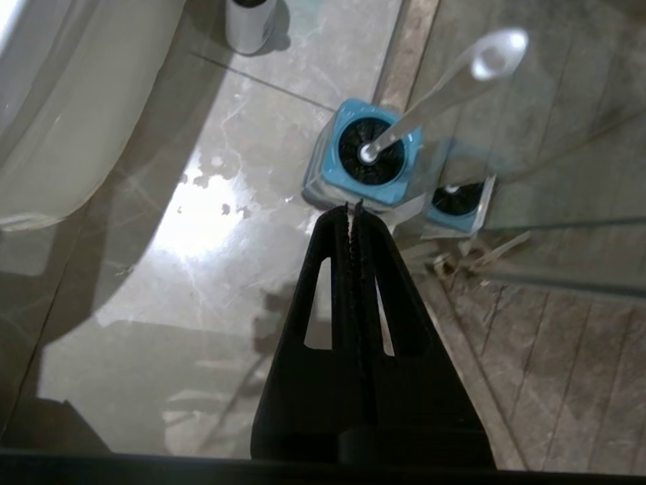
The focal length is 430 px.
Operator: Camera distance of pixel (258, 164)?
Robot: 63 cm.
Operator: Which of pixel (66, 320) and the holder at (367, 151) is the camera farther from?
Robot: Pixel (66, 320).
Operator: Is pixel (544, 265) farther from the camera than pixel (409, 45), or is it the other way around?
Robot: Pixel (409, 45).
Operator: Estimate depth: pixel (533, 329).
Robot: 70 cm.
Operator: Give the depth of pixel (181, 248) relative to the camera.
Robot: 61 cm.
